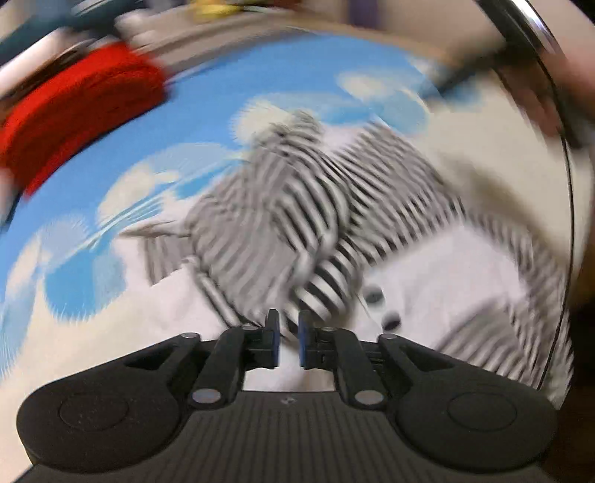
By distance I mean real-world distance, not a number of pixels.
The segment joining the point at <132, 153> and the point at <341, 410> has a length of 64.2cm.
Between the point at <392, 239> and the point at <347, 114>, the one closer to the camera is the point at <392, 239>.
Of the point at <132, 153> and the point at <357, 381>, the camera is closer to the point at <357, 381>.
